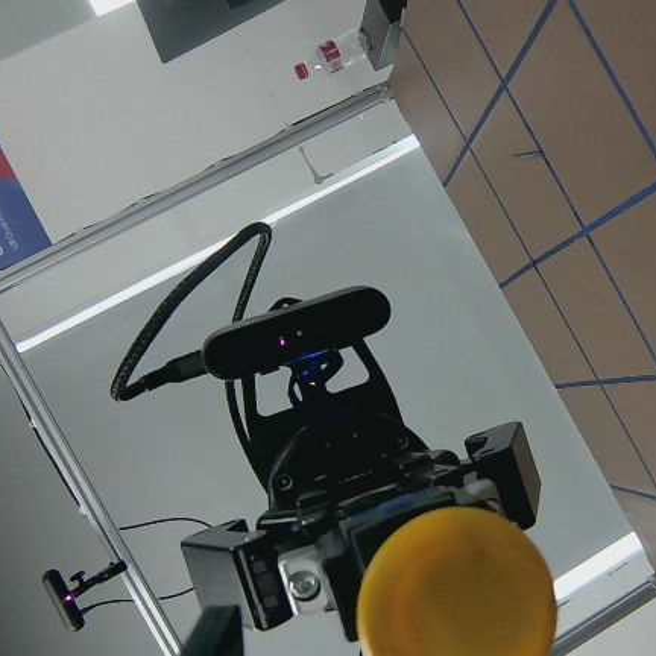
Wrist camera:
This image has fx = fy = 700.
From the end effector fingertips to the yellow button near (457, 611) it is 3mm.
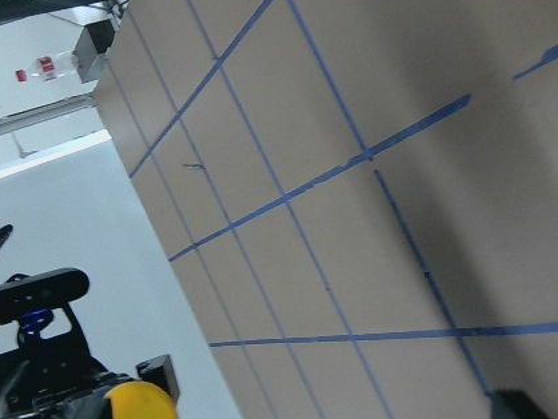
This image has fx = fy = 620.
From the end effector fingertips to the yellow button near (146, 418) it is 162mm.
